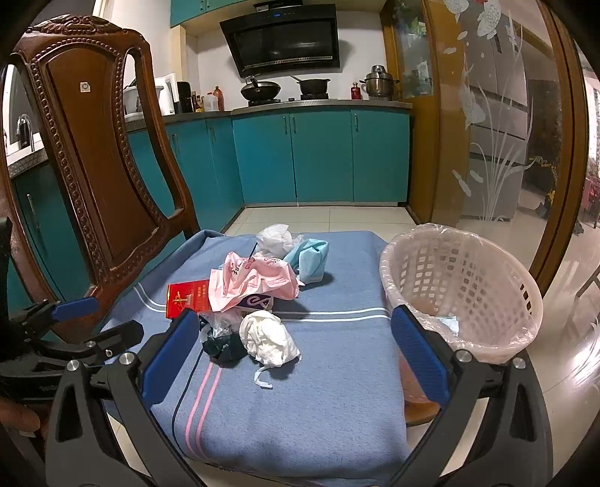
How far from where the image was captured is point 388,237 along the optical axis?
1.287 metres

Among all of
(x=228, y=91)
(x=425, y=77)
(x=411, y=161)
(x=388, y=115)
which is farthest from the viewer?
(x=228, y=91)

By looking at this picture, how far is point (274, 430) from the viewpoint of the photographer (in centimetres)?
16.7

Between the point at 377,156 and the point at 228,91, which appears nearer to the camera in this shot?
the point at 377,156

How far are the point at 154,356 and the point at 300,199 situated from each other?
1.675 meters

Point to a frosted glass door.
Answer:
(499, 112)

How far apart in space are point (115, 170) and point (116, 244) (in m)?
0.127

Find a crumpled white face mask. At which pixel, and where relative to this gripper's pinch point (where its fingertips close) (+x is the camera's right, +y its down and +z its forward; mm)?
(268, 337), offset (-30, 62, 96)

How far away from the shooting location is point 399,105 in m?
1.236

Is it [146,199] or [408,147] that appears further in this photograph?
[408,147]

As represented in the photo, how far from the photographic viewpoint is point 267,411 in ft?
0.617

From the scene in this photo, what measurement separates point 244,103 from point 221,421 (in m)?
2.188

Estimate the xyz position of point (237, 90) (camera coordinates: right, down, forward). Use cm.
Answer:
(-53.3, -138.3, 171.1)

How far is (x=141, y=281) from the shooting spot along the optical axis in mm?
334

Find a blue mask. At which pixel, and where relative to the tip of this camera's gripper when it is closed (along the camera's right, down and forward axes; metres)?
[309,259], offset (0.018, -0.014, 0.204)

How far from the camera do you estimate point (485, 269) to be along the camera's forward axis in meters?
0.323

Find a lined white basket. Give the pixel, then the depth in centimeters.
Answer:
(469, 285), 35.8 centimeters

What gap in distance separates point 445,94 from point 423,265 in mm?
978

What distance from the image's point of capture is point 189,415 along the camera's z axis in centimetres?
17.9

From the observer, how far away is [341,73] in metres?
1.546

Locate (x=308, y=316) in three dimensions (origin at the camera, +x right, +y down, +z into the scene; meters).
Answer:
(0.016, 0.099, 0.302)
